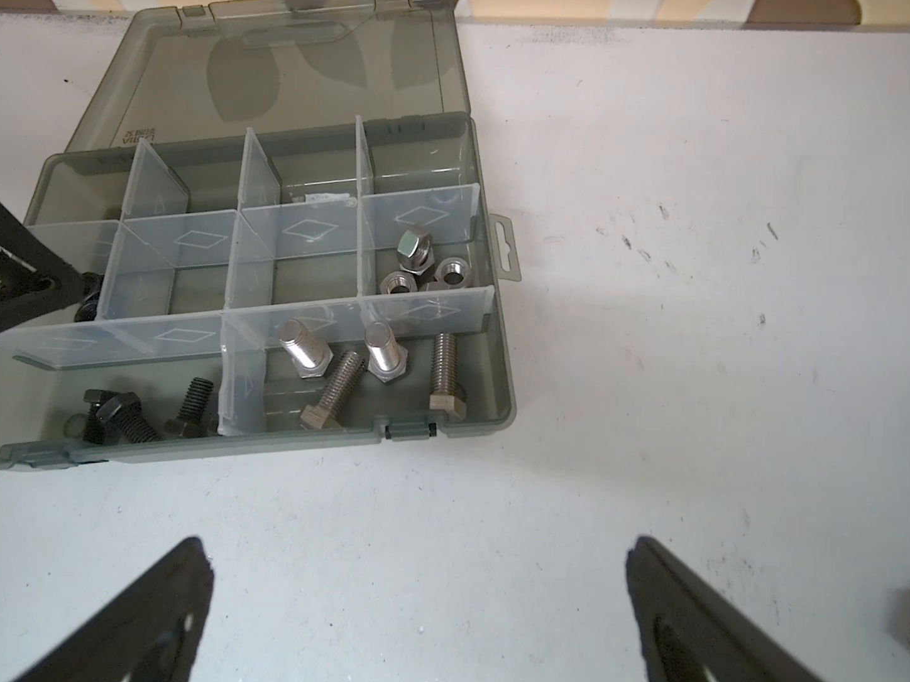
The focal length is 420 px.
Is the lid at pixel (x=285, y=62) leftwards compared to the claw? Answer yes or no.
yes
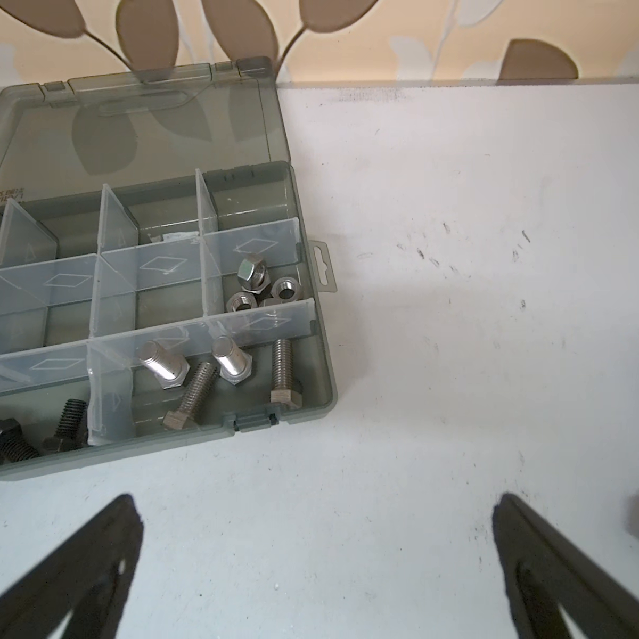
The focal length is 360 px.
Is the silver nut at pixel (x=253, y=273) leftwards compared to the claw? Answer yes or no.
yes
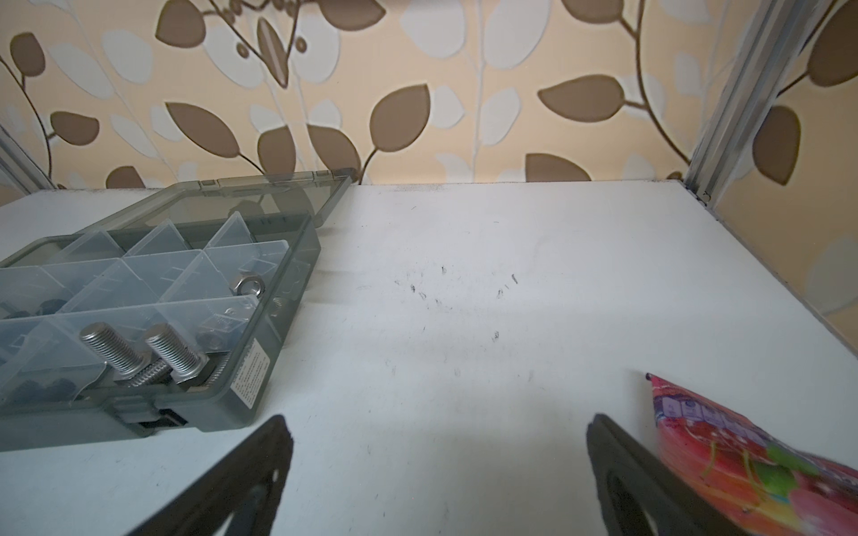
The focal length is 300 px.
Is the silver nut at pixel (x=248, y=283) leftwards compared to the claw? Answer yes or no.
yes
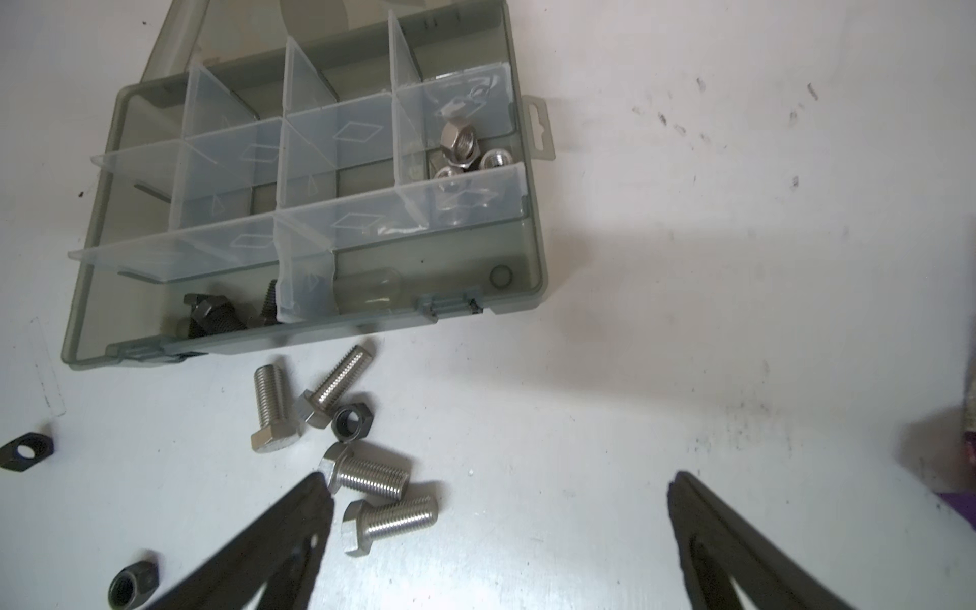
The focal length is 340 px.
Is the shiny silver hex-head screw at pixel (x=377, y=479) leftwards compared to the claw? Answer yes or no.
yes
